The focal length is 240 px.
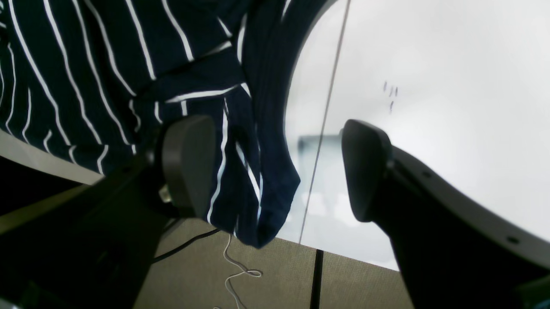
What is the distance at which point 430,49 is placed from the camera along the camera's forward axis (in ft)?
0.417

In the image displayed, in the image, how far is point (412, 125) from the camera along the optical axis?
140 millimetres

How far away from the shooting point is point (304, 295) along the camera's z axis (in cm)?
115.2

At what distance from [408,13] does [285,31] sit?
0.218 ft

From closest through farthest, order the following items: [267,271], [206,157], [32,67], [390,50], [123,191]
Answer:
1. [123,191]
2. [206,157]
3. [390,50]
4. [32,67]
5. [267,271]

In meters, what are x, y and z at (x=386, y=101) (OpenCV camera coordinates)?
(0.066, -0.032, 0.140)

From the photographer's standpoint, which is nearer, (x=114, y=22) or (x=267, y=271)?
(x=114, y=22)

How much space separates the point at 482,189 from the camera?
0.467 feet

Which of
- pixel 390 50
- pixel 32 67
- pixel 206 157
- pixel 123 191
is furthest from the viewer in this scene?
pixel 32 67

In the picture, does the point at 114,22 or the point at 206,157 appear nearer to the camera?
the point at 206,157

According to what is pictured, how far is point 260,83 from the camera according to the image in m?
0.146

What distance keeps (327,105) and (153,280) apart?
165.1 centimetres

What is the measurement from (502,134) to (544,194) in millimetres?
47

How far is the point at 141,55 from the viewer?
0.157m

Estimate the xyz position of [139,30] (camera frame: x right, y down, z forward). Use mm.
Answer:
(-89, -81, 153)

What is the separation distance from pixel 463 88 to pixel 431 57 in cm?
2.5

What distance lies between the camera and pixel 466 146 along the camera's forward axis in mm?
137

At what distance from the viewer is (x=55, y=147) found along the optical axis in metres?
0.210

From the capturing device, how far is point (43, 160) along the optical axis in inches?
8.97

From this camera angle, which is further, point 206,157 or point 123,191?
point 206,157

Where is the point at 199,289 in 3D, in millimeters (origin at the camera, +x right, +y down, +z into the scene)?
(-430, 764, 1326)

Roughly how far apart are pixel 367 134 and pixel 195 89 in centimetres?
11.6
